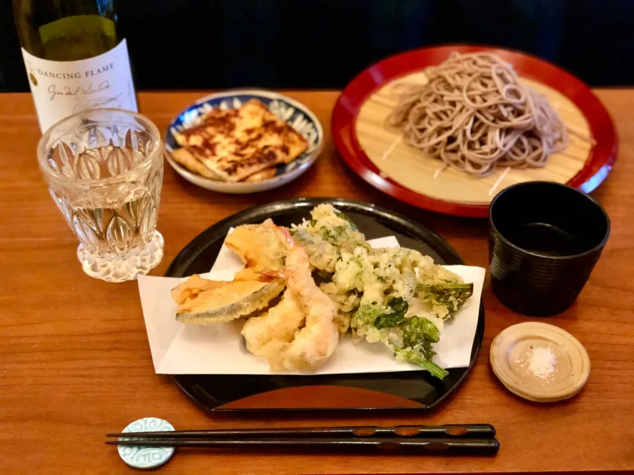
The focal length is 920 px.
| the drinking glass major axis length | 12 cm. |
| estimated width of the drinking glass | 8 cm. |
| the black chopstick at (335, 443) actual length | 23 cm. |
